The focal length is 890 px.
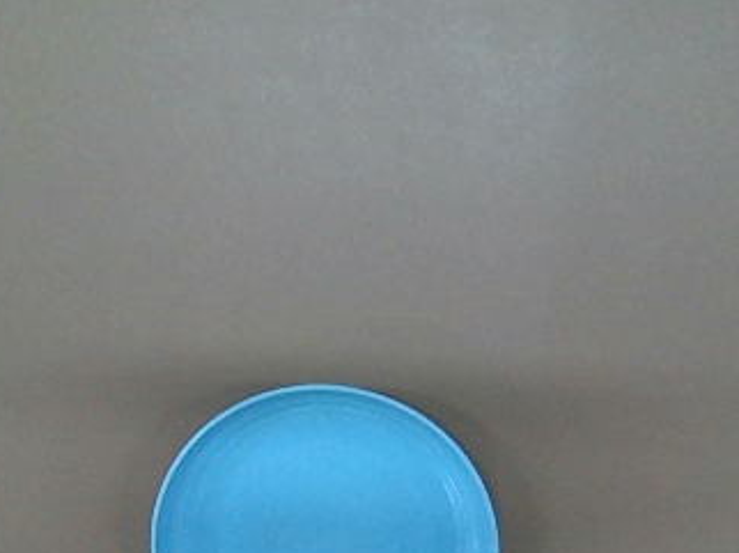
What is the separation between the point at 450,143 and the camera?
0.493 meters

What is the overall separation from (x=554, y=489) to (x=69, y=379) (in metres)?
0.287

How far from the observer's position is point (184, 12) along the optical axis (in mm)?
490

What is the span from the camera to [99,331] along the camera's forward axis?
504 mm

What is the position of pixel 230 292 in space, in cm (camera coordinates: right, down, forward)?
(-7.8, 1.0, 50.1)

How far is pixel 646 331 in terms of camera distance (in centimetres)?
49.8

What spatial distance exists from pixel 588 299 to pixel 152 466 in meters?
0.267

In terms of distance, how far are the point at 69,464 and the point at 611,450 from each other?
0.316 meters

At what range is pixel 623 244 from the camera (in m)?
0.495

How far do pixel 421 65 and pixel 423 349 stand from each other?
0.153 m

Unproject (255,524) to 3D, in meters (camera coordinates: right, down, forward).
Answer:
(-0.067, 0.145, 0.506)

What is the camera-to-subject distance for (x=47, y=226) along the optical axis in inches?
19.70

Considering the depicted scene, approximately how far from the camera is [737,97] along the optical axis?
0.488 metres

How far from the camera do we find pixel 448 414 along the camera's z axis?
50.3 centimetres

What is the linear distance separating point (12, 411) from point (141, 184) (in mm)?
154

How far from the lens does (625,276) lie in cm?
49.6

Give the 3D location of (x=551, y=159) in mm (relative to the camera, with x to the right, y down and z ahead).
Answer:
(97, -61, 492)

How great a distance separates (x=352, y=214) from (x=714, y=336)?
0.694 feet
